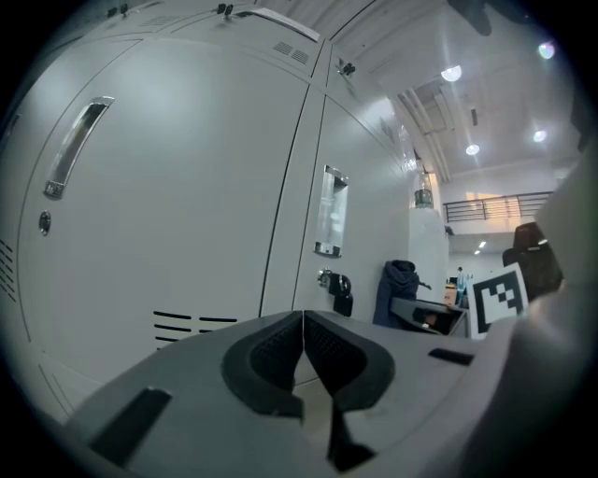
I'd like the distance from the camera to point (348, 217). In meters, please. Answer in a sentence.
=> The camera is separated from point (348, 217) by 0.174 m.
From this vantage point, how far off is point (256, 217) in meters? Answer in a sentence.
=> The camera sees point (256, 217) at a depth of 0.114 m.
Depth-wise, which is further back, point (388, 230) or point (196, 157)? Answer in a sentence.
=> Depth comparison of point (388, 230) and point (196, 157): the farther is point (388, 230).
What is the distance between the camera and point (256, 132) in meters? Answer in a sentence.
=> Point (256, 132) is at a depth of 0.114 m.
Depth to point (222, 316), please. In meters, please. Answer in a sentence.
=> Looking through the camera, point (222, 316) is about 0.096 m away.
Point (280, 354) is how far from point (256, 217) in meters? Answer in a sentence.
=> From point (256, 217) to point (280, 354) it is 0.102 m.
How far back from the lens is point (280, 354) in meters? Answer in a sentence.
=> From the lens, point (280, 354) is about 0.073 m away.
